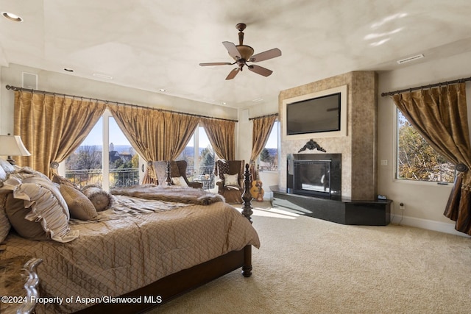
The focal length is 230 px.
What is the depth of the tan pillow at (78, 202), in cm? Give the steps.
Opposite edges: (59, 184), (96, 217)
Actual size ≈ 40.6 cm
Size in pixels = √((96 - 59)² + (217 - 184)²) = 50 px
Depth = focal length × actual size / size in pixels = 230 × 40.6 / 50 = 186.8 cm
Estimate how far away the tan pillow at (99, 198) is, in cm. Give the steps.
Opposite edges: (89, 185), (107, 209)
Actual size ≈ 29.0 cm
Size in pixels = √((107 - 89)² + (209 - 185)²) = 30 px
Depth = focal length × actual size / size in pixels = 230 × 29.0 / 30 = 222.3 cm
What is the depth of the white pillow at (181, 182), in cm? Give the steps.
Opposite edges: (171, 177), (189, 187)
Actual size ≈ 45.4 cm
Size in pixels = √((189 - 171)² + (187 - 177)²) = 21 px
Depth = focal length × actual size / size in pixels = 230 × 45.4 / 21 = 497.2 cm
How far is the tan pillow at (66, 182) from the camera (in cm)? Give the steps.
Opposite edges: (52, 175), (79, 189)
Actual size ≈ 29.5 cm
Size in pixels = √((79 - 52)² + (189 - 175)²) = 30 px
Depth = focal length × actual size / size in pixels = 230 × 29.5 / 30 = 226.2 cm
